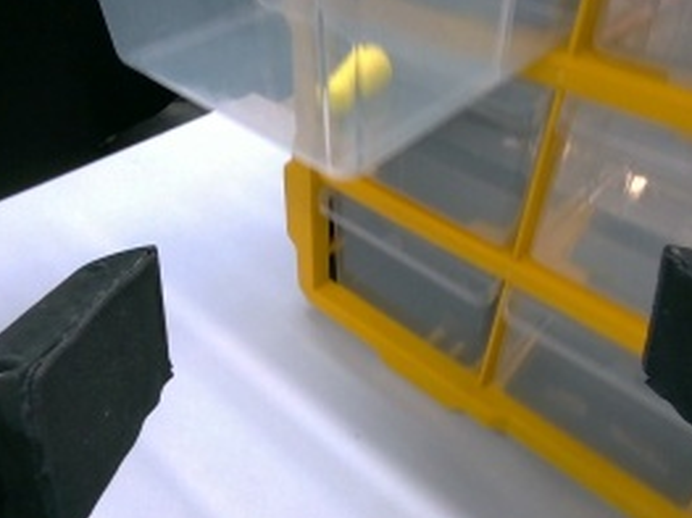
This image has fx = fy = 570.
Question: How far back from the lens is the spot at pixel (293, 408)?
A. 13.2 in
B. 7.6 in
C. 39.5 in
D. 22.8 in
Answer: A

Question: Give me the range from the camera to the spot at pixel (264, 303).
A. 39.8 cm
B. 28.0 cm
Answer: A

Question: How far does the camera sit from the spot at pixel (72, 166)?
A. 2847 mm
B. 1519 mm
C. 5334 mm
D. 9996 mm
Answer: B

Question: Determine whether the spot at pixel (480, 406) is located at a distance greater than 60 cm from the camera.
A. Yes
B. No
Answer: B

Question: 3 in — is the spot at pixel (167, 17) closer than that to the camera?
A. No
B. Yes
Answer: A

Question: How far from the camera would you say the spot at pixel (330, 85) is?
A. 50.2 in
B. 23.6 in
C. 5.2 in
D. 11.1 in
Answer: C

